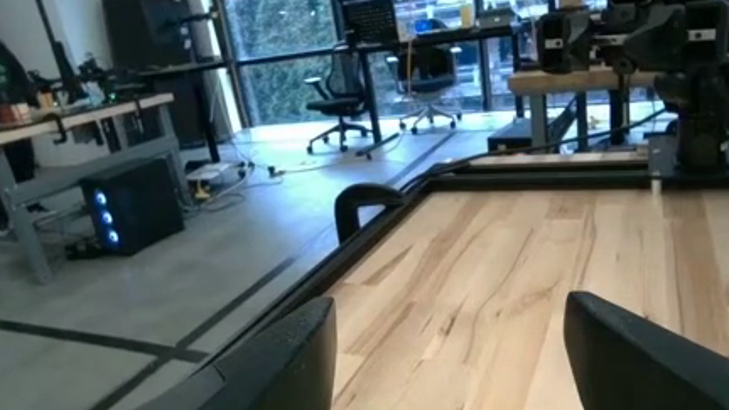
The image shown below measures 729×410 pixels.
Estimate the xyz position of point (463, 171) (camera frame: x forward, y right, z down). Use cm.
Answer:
(84.6, 15.4, -5.2)

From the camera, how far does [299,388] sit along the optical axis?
0.081 meters

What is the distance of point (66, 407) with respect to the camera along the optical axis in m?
1.906

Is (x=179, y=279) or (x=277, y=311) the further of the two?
(x=179, y=279)

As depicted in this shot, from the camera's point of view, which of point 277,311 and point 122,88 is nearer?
point 277,311

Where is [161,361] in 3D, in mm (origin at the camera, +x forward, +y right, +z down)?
(2098, -770, 597)

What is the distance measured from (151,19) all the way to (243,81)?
3.653 ft

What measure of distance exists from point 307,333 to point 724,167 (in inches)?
28.08

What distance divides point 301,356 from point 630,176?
70.5 centimetres

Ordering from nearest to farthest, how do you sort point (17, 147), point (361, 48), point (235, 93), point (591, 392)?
1. point (591, 392)
2. point (17, 147)
3. point (361, 48)
4. point (235, 93)

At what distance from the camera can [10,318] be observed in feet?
8.967

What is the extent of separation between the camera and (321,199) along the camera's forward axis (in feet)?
12.399

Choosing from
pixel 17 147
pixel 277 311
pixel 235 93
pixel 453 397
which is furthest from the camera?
pixel 235 93

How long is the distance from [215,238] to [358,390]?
10.261 feet

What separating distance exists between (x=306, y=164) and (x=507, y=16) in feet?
6.780

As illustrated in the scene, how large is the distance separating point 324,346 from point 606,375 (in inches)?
1.85

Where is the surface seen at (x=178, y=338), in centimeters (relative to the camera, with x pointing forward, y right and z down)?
(225.9, -75.9, 54.6)

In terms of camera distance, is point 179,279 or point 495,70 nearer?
point 179,279

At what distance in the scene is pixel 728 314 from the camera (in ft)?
1.302

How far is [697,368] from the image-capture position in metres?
0.068

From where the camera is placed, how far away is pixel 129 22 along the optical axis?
451.5 centimetres

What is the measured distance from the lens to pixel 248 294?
254.6 cm

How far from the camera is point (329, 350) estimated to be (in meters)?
0.098
